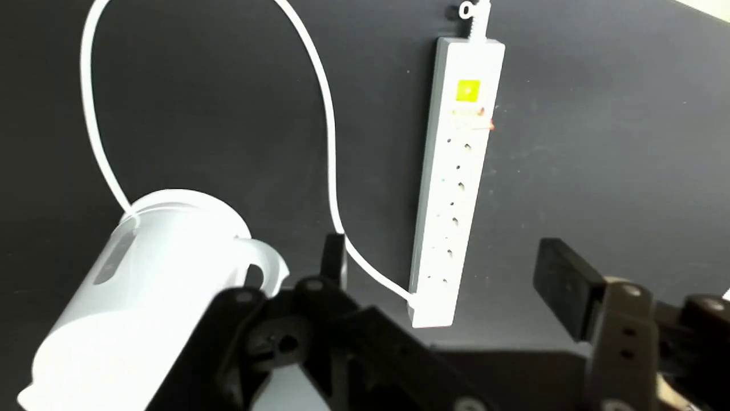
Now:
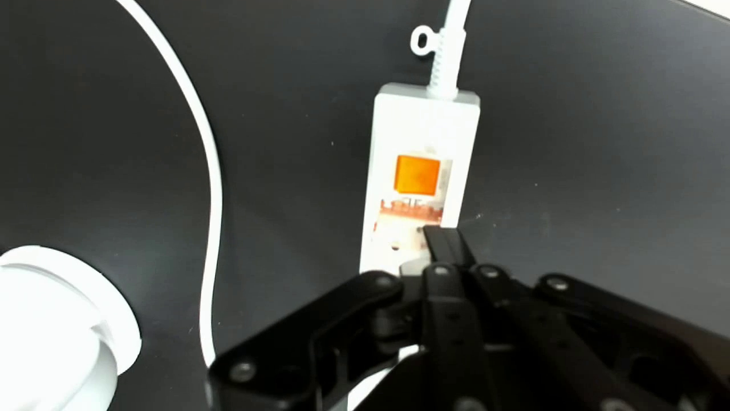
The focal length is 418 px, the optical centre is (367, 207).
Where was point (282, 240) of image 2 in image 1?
[367, 153]
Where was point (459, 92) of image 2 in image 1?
[487, 39]
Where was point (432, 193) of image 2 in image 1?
[475, 100]
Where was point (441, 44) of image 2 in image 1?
[476, 11]
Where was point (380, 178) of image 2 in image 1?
[448, 94]
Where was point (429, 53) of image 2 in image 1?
[469, 17]
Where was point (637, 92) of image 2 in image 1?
[574, 30]
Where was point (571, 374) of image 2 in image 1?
on the gripper
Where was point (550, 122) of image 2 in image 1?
[531, 52]
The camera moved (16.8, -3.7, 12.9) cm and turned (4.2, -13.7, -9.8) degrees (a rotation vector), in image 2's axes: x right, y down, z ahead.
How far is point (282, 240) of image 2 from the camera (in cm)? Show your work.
Same point in image 1: (367, 153)
Lens distortion: small
Corrected for the turn = (367, 153) rotated by (-4.2, 13.7, 9.8) degrees = (475, 192)
Disparity in x = 475 - 282 = 193 px
Pixels from centre = 475 - 367 = 108 px
Depth = (focal length * move right - pixels from centre * move ahead) / disparity = (418 * 16.8 - 108 * 12.9) / 193 = (7022.4 - 1393.2) / 193 = 5629.2 / 193 = 29.2 cm
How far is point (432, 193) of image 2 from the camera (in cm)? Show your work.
Same point in image 1: (475, 100)
Lens distortion: small
Corrected for the turn = (475, 100) rotated by (-4.2, 13.7, 9.8) degrees = (604, 153)
Disparity in x = 604 - 432 = 172 px
Pixels from centre = 604 - 367 = 237 px
Depth = (focal length * move right - pixels from centre * move ahead) / disparity = (418 * 16.8 - 237 * 12.9) / 172 = (7022.4 - 3057.3) / 172 = 3965.1 / 172 = 23.1 cm
